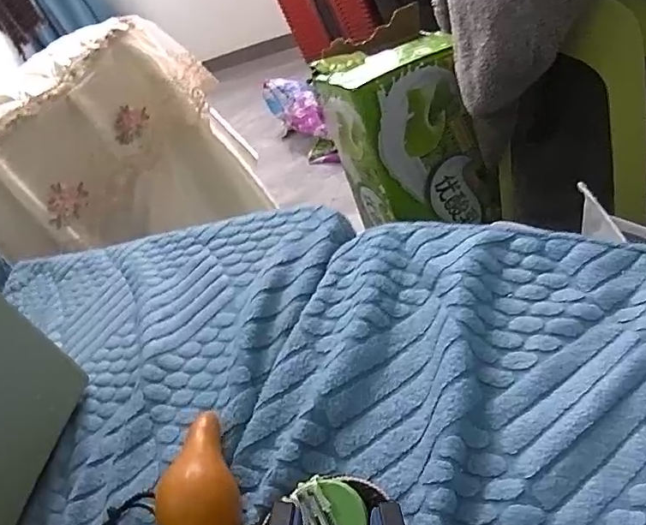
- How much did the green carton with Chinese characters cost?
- I can't tell what the carton cost from a photo.
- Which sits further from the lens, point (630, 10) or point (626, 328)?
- Point (630, 10).
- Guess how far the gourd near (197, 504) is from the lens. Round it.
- 15 centimeters.
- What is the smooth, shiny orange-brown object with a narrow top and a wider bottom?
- It looks like a small gourd.
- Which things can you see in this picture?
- I can see a blue textured blanket, an orange-brown gourd, a green printed carton, a cream cover with pink flowers, a grey cloth, a colourful plastic package on the floor and part of a gripper.
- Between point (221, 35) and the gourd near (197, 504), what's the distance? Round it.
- 235 centimeters.
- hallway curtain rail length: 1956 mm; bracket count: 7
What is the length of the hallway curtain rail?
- The hallway curtain rail is 1956 mm long.
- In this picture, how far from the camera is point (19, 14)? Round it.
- 138 centimeters.
